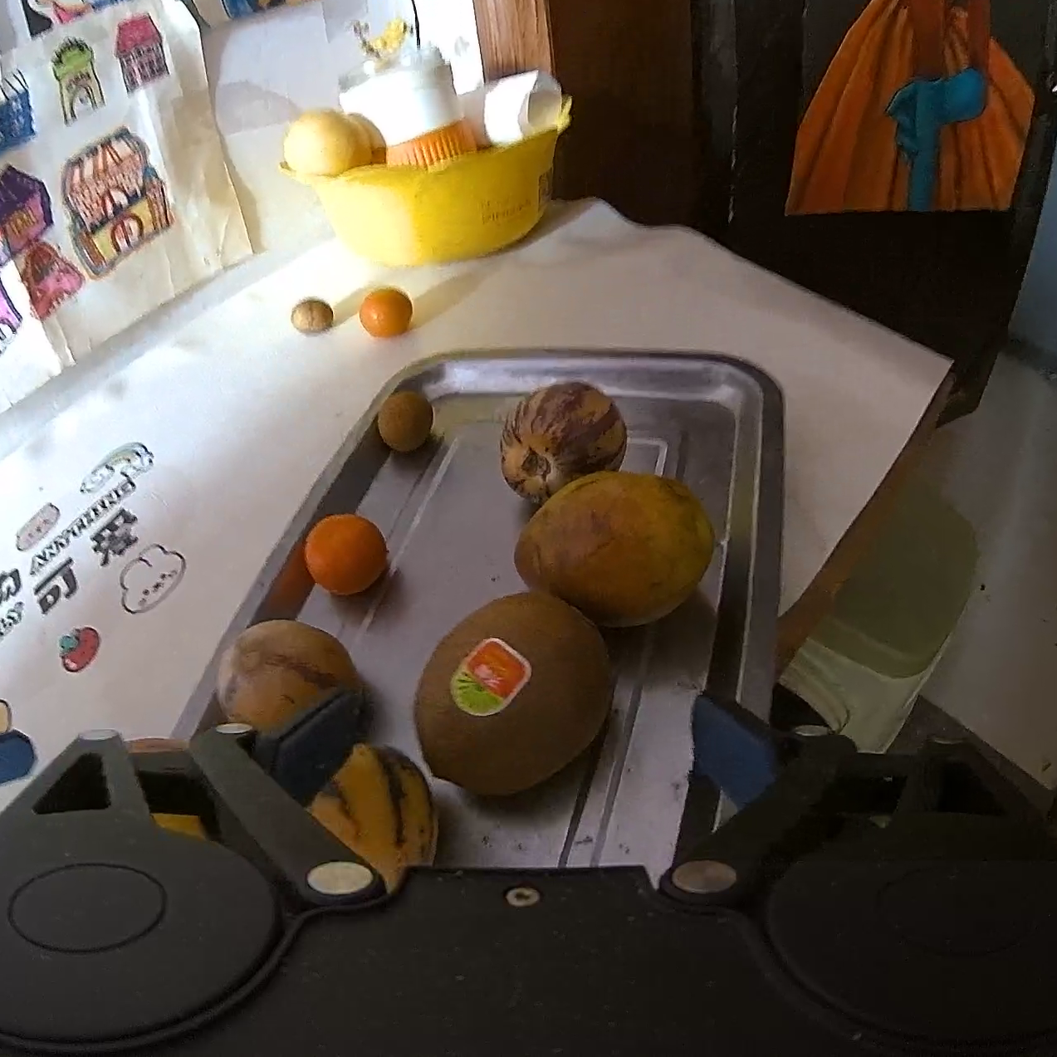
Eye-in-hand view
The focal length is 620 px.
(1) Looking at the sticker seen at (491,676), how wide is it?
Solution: 2.3 centimeters
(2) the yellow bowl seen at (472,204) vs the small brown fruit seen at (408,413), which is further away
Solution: the yellow bowl
